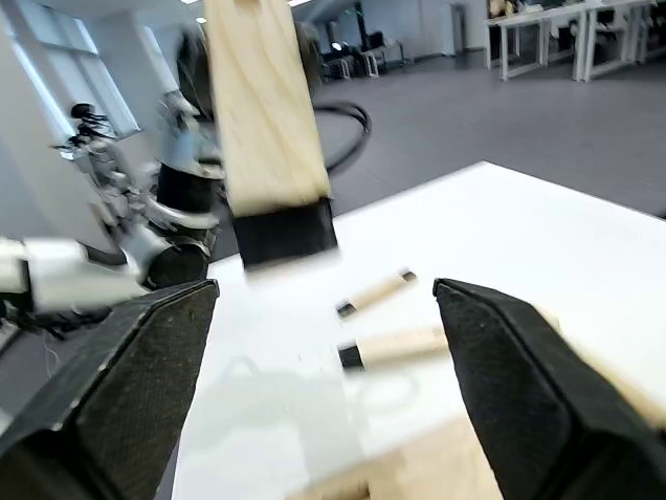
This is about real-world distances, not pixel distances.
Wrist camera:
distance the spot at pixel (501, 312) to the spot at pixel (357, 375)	0.33 metres
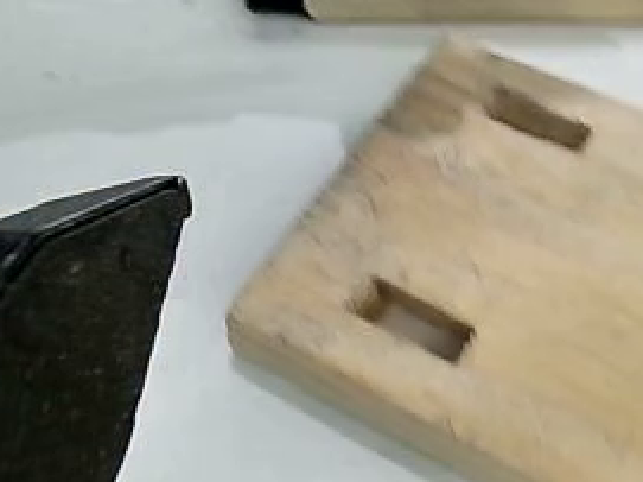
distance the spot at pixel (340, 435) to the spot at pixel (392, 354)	0.03 metres
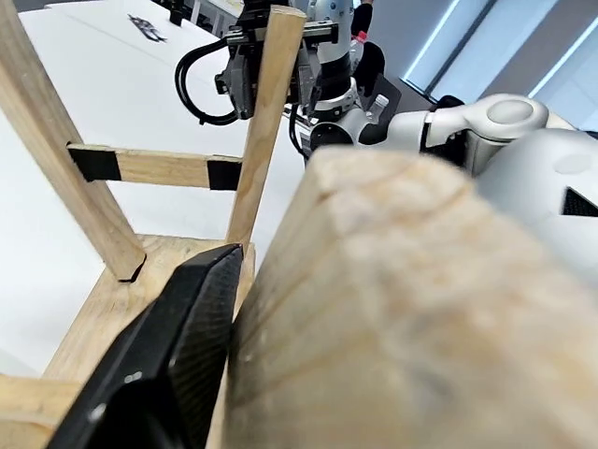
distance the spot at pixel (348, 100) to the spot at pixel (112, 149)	0.29 metres
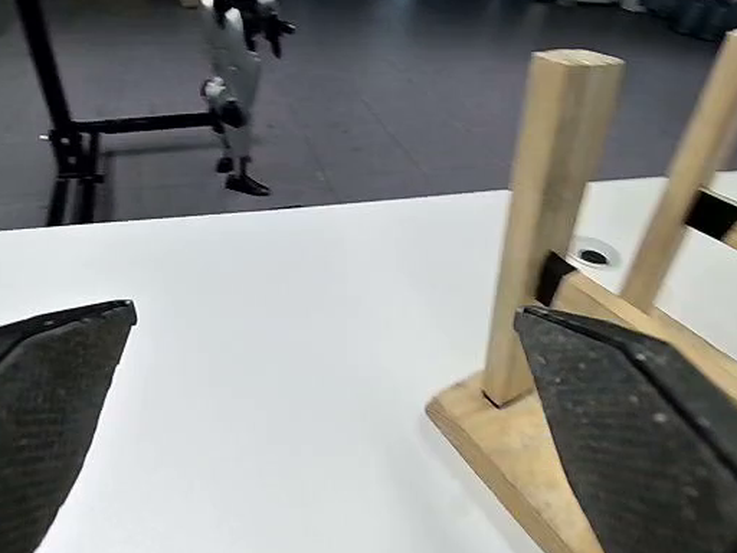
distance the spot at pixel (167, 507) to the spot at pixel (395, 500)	0.14 metres
